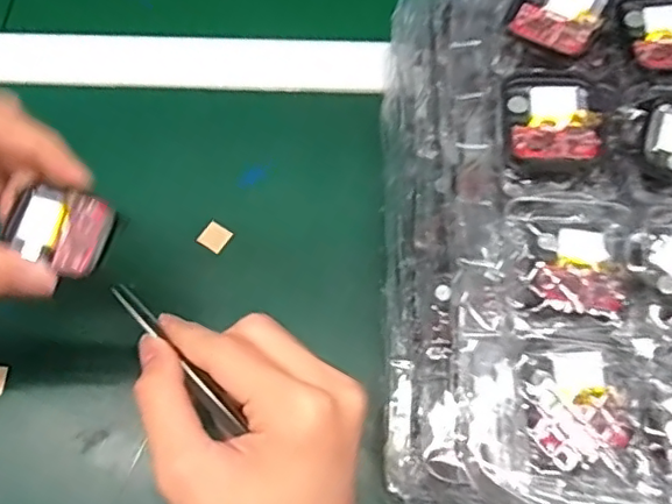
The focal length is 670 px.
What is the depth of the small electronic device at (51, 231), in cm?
28.0
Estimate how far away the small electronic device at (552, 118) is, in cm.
26.0
